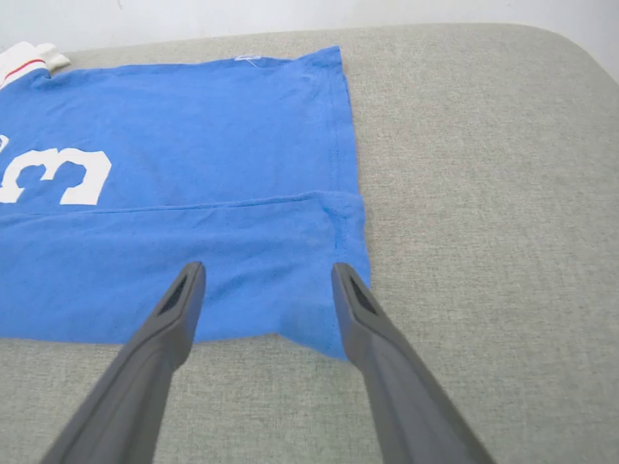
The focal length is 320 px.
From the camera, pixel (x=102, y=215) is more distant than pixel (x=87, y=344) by 4cm.
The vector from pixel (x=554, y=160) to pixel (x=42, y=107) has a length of 42cm.
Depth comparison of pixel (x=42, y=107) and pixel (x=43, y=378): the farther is pixel (x=42, y=107).
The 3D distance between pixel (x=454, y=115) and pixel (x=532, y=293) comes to 15cm.
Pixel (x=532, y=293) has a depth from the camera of 18cm.
